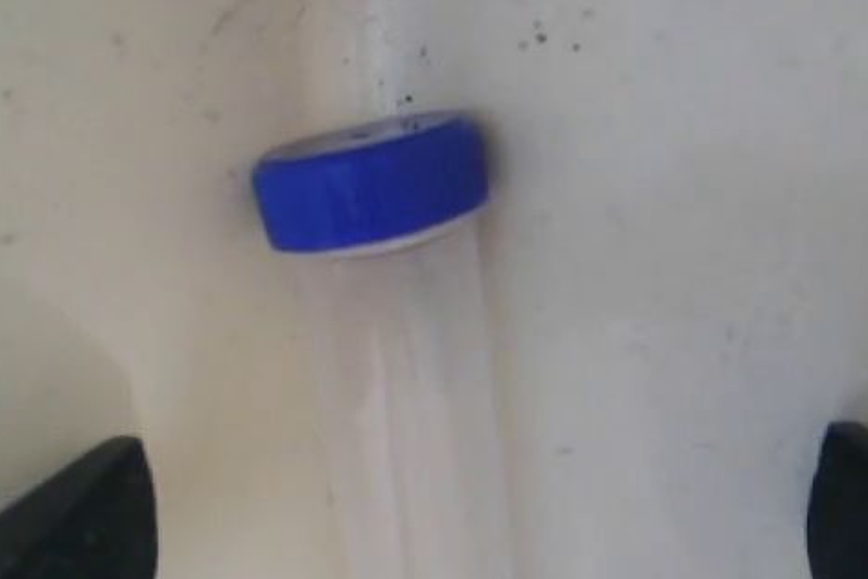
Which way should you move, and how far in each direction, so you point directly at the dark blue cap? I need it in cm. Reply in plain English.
Needs 1.2 cm to the left and 4.3 cm up to point at the dark blue cap.
